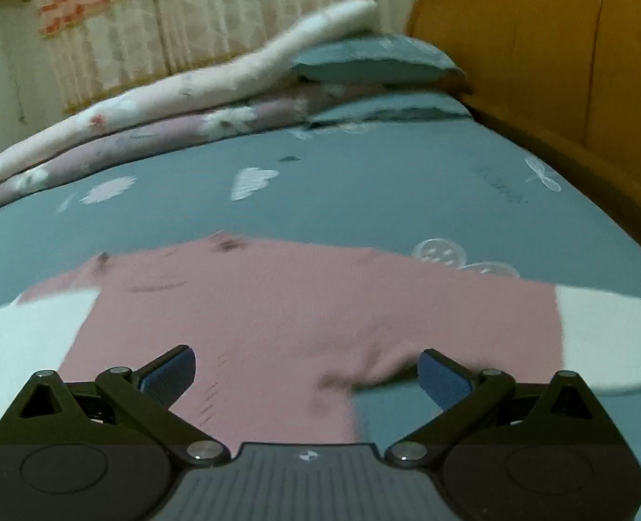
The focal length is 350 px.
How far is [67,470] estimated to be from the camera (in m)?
0.04

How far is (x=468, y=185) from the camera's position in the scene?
1.500ft

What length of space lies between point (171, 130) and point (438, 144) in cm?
67.8

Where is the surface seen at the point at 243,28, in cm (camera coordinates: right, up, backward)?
(-47.1, 146.6, -178.3)

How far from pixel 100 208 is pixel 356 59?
0.66 meters

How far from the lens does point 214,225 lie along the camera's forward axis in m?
0.44

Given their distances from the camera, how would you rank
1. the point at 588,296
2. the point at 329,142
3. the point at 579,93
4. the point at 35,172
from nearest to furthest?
the point at 588,296 → the point at 579,93 → the point at 329,142 → the point at 35,172

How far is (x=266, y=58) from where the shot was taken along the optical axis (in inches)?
29.43

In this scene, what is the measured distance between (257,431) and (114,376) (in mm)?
142

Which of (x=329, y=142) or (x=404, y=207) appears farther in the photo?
(x=329, y=142)

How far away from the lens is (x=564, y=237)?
0.33 metres

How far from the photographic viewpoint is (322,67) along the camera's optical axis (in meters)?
0.75

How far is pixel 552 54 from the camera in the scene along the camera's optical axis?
0.42m

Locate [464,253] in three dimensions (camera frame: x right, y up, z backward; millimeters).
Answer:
(147, 8, -333)

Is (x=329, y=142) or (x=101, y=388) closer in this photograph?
(x=101, y=388)

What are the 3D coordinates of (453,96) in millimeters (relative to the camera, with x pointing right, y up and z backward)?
(361, 443, -812)

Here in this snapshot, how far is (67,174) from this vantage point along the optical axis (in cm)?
84.8

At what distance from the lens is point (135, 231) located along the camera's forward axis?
46.7 cm

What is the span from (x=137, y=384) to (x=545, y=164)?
2.124ft

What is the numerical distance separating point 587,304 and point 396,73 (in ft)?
2.40

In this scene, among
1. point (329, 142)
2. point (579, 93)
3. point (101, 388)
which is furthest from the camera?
point (329, 142)

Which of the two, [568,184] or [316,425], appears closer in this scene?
[316,425]

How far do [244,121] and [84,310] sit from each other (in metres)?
0.66
